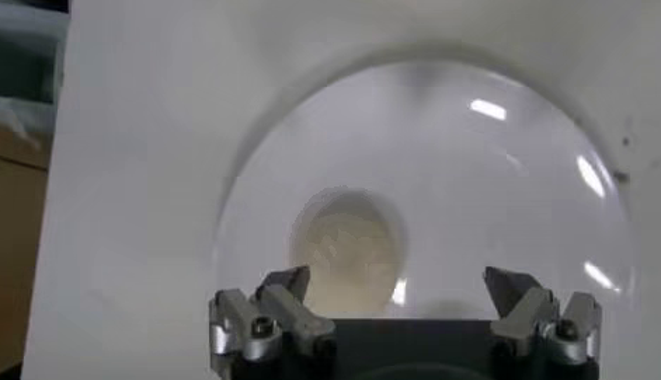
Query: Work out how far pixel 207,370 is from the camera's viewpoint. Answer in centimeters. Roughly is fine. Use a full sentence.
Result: Pixel 207,370 lies at roughly 37 cm from the camera.
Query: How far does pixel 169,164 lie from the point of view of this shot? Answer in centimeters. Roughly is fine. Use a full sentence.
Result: Looking through the camera, pixel 169,164 is about 36 cm away.
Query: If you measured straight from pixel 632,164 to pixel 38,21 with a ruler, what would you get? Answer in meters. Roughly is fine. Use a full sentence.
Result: Pixel 38,21 lies at a distance from pixel 632,164 of about 0.95 m.
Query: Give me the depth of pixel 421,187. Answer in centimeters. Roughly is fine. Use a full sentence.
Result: From where the picture was taken, pixel 421,187 is about 35 cm away.
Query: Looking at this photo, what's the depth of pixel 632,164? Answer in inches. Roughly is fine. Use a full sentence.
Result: From the viewpoint of this photo, pixel 632,164 is 14 in away.
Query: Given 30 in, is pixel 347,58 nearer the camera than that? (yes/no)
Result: yes
